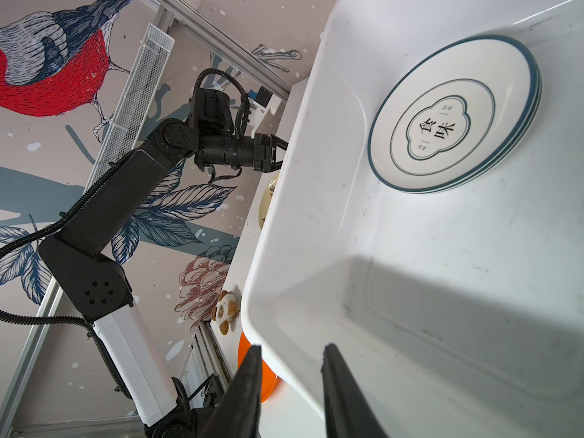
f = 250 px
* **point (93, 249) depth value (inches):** 14
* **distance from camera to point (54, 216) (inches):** 22
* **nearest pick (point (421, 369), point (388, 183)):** point (421, 369)
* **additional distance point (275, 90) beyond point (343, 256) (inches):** 15
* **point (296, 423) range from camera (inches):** 14
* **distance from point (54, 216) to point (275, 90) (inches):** 25
